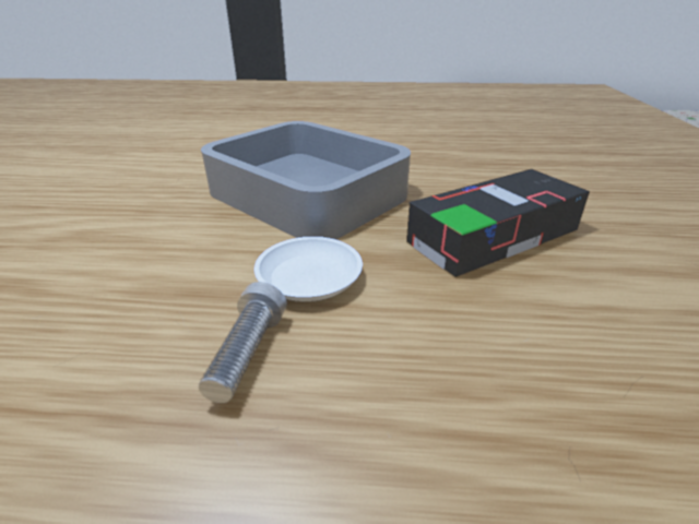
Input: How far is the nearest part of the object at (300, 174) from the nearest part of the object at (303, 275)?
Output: 1.2 cm
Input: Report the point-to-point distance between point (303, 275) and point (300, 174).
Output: 15.9 cm
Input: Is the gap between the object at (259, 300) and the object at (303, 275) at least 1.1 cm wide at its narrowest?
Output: No
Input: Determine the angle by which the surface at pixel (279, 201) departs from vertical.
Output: 0°
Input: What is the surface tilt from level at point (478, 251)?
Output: 90°
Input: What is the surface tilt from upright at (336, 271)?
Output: 90°
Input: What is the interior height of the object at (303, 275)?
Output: 0.9 cm
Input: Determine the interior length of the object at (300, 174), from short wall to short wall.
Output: 13.7 cm
